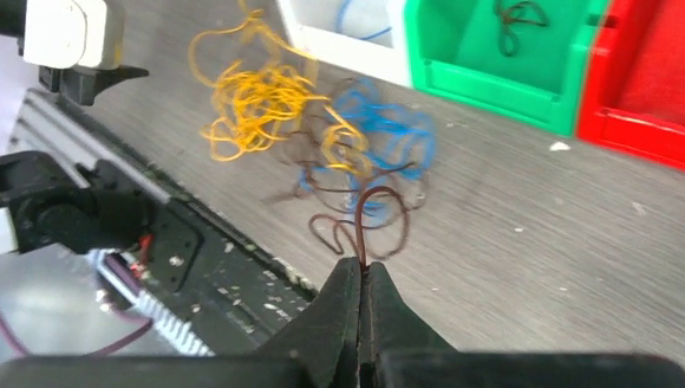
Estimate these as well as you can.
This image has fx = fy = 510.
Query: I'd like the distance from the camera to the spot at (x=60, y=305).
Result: 0.644 m
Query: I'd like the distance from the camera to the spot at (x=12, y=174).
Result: 0.455 m
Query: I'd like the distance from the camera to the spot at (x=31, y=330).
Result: 0.674 m
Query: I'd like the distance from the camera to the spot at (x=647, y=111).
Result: 0.316 m
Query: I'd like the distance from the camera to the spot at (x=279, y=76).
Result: 0.483 m
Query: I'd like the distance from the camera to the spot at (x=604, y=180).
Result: 0.328 m
